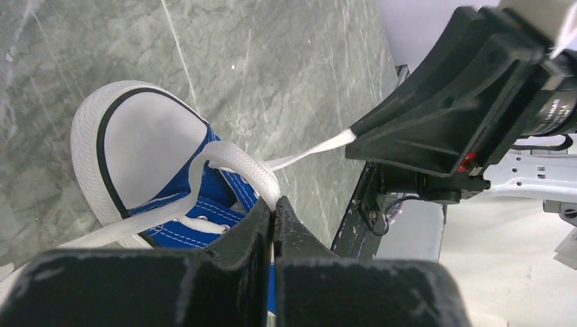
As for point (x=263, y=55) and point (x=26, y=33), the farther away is point (x=263, y=55).
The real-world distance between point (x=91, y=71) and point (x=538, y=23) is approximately 0.256 m.
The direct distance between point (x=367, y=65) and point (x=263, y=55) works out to 0.259 m.
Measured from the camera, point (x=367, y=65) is 0.486 m away.
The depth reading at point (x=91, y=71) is 0.172 m.
